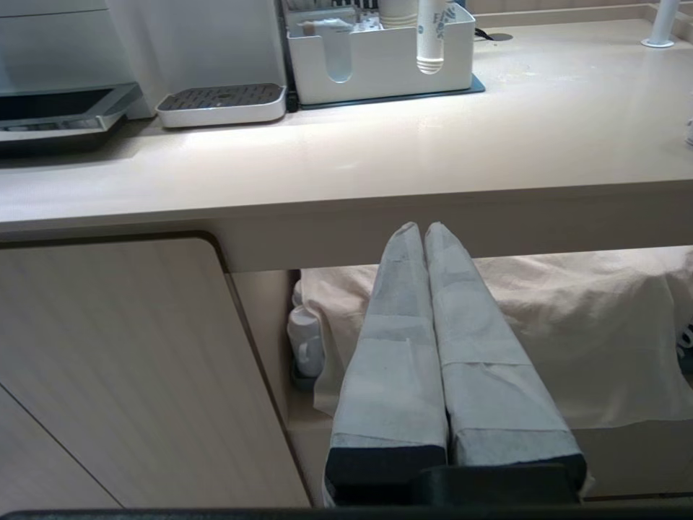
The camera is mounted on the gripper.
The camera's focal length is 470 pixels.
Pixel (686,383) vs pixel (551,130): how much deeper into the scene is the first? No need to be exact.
About 7 inches.
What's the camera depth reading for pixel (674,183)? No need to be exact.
I'd estimate 20 inches.
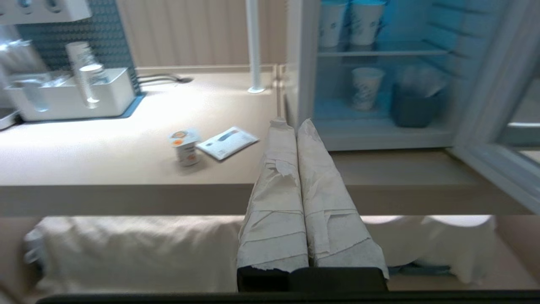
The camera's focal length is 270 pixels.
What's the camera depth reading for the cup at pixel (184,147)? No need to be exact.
I'd estimate 23 inches.
